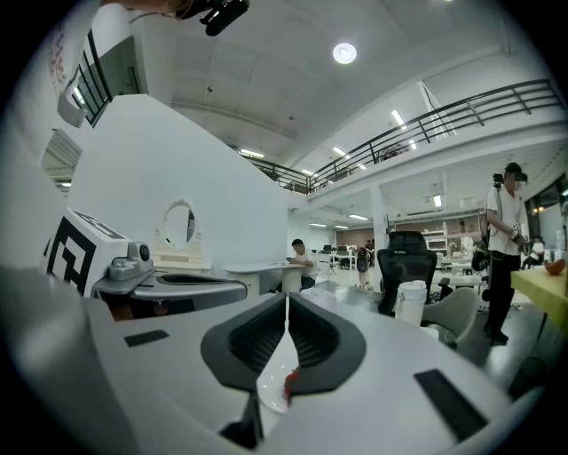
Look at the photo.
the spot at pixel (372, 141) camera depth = 289 centimetres
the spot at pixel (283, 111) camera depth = 421 centimetres
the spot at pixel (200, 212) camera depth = 177 centimetres
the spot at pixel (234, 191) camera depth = 207 centimetres
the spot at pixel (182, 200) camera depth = 165 centimetres
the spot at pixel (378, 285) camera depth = 244 centimetres
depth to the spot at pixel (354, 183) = 325 centimetres
